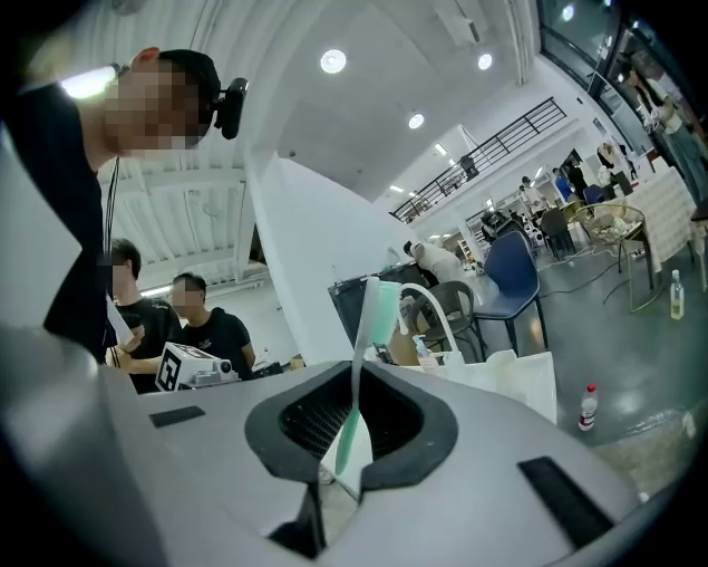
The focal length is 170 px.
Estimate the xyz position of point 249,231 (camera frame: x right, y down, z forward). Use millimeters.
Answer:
(-1486, -730, 2106)

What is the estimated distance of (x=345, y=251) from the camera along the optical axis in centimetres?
218.6

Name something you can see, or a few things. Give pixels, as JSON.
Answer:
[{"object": "white sink", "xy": [513, 380]}, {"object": "slim mint-green plastic toothbrush", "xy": [374, 317]}]

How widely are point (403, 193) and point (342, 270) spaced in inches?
237.61

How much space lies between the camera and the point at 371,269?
245.9cm

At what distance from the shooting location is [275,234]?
3.169ft

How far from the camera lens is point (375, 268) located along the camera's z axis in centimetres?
254.9

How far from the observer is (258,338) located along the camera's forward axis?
350.0 centimetres

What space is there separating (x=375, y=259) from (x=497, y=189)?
501.9 centimetres

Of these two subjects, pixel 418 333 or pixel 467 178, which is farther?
pixel 467 178

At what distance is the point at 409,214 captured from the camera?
6111 mm

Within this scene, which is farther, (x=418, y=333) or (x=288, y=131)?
(x=288, y=131)

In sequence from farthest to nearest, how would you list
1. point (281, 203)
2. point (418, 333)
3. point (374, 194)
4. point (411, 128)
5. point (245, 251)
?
1. point (374, 194)
2. point (411, 128)
3. point (245, 251)
4. point (418, 333)
5. point (281, 203)

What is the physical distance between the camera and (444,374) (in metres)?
0.456

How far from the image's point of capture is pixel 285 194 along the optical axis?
3.600ft

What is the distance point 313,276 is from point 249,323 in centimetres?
347.0

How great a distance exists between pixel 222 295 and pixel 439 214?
22.527ft

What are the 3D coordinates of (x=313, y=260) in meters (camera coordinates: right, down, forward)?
(-0.260, -0.148, 1.065)
